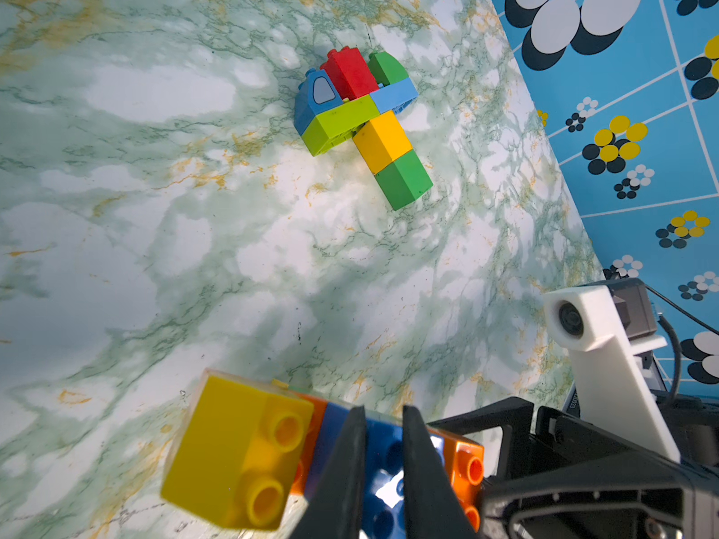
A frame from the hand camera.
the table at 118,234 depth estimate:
18cm
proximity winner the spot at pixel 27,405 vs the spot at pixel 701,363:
the spot at pixel 27,405
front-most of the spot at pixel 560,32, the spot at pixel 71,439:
the spot at pixel 71,439
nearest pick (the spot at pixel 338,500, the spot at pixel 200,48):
the spot at pixel 338,500
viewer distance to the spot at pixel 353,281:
26cm
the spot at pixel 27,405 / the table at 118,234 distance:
9cm
